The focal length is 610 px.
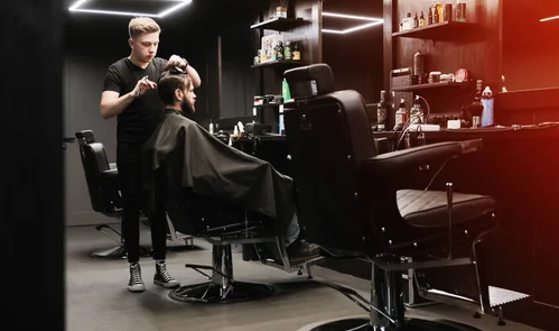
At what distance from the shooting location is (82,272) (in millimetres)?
4351

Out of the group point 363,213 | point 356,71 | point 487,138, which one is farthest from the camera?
point 356,71

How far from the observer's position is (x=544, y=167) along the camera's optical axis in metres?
2.73

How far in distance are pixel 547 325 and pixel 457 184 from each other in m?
0.79

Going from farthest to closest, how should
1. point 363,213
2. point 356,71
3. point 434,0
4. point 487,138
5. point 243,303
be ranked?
point 356,71 → point 434,0 → point 243,303 → point 487,138 → point 363,213

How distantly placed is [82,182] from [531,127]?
6.26 meters

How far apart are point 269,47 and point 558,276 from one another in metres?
3.60

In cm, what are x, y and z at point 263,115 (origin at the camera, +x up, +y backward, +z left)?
(49, -594, 15)

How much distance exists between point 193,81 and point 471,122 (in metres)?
1.66

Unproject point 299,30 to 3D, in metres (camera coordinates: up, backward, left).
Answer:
(1.19, -5.42, -0.18)

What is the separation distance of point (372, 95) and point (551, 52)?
1279 mm

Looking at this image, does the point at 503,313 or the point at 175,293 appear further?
the point at 175,293

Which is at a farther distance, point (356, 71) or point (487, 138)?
point (356, 71)

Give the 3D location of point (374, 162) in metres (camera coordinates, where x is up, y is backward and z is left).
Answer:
(0.01, -1.73, -0.27)

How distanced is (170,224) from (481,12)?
2.16m

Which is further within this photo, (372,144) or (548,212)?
(548,212)

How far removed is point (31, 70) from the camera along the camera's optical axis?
1.44 feet

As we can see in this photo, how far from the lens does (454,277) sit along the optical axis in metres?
2.21

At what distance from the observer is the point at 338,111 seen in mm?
1785

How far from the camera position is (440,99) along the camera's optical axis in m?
3.90

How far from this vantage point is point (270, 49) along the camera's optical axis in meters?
5.62

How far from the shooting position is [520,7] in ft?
12.6

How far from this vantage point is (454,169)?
308cm
